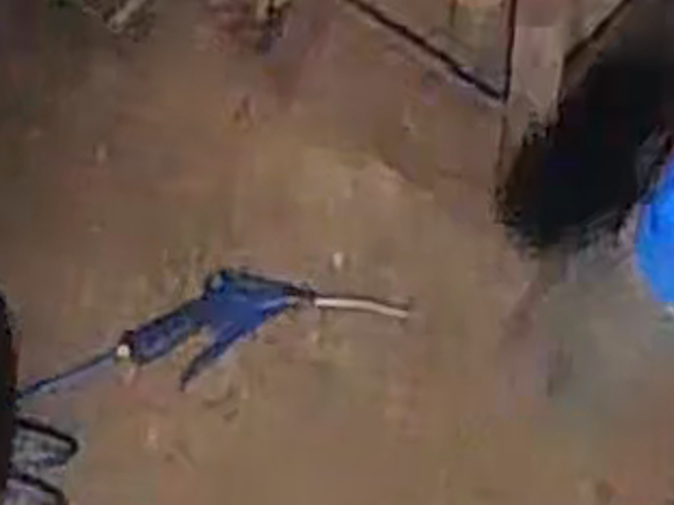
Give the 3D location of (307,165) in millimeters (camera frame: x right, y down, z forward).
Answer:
(-30, -89, 1467)

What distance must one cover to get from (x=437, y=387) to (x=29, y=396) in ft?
1.277

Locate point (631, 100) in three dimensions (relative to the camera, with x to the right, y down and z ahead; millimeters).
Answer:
(262, -135, 1295)

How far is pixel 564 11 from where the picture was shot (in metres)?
1.253

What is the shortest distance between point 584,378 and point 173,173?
455mm

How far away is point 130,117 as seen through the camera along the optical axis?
4.670 ft

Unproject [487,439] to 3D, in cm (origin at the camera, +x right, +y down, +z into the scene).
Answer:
(14.2, 17.8, 136.4)

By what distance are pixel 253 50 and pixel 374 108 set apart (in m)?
0.140

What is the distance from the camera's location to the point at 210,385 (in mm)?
1367

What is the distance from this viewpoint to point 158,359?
1.360 m

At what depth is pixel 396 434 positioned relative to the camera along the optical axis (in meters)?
1.376

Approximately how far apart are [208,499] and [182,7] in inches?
18.32

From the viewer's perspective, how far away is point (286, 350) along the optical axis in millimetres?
1384

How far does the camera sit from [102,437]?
4.388 feet

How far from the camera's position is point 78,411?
4.388 feet

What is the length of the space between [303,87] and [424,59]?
0.399 ft

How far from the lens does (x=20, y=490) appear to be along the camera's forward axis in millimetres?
1302

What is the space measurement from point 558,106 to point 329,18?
0.239 m
